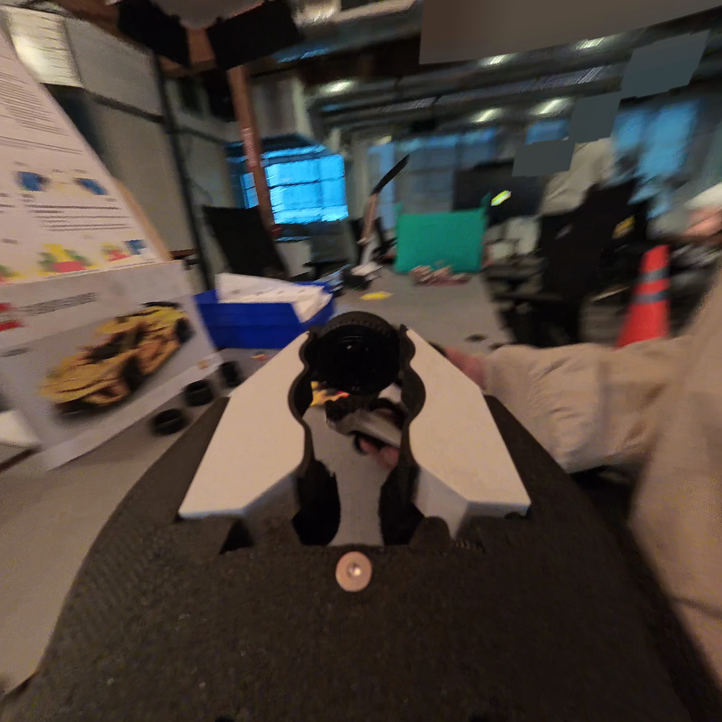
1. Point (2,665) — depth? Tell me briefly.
Close to 18 centimetres.
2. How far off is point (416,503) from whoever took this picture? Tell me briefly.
That's 8 centimetres.
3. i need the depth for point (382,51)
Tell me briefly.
Around 390 centimetres.
